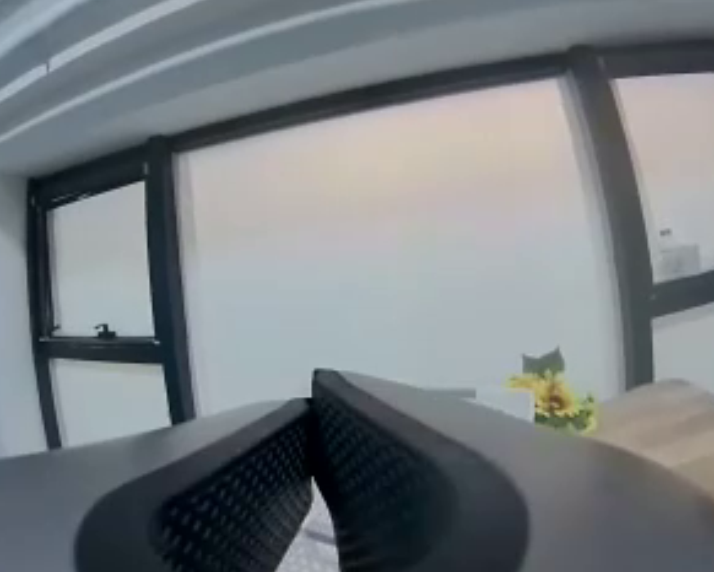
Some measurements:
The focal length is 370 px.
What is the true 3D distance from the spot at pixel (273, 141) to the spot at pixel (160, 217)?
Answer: approx. 1.8 feet
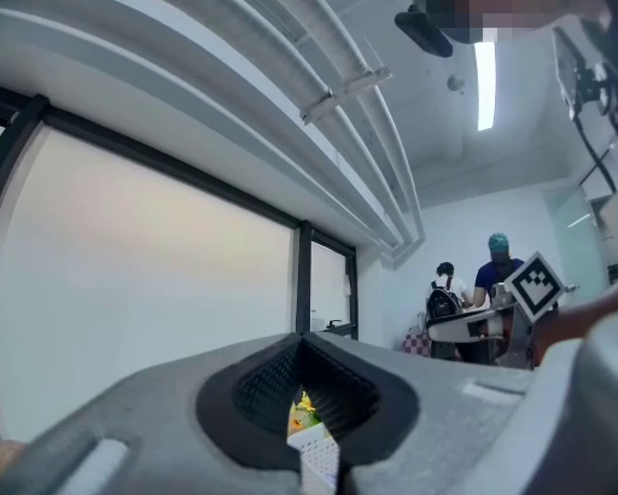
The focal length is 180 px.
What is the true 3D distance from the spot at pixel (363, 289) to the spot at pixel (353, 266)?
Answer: approx. 0.9 feet
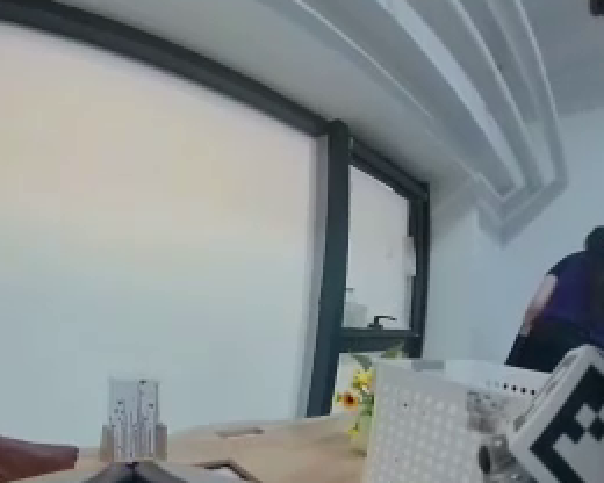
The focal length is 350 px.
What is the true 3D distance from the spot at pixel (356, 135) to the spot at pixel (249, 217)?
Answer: approx. 2.3 feet
